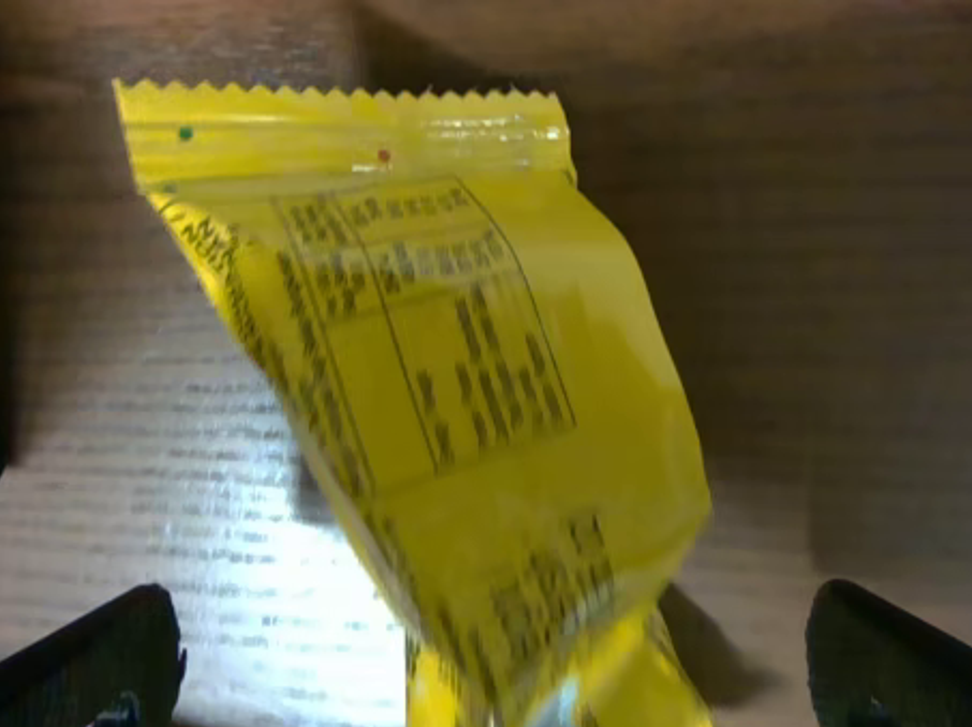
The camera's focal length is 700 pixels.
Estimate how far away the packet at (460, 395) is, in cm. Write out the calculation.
True size ≈ 4.2 cm
Edges: (310, 466), (648, 308)
Apparent size = sqrt((648 - 310)^2 + (466 - 308)^2) = 373 px
Distance = focal length * true size / apparent size = 700 * 4.2 / 373 = 7.9 cm
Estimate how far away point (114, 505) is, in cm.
12.1
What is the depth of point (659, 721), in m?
0.094
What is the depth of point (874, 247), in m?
0.094
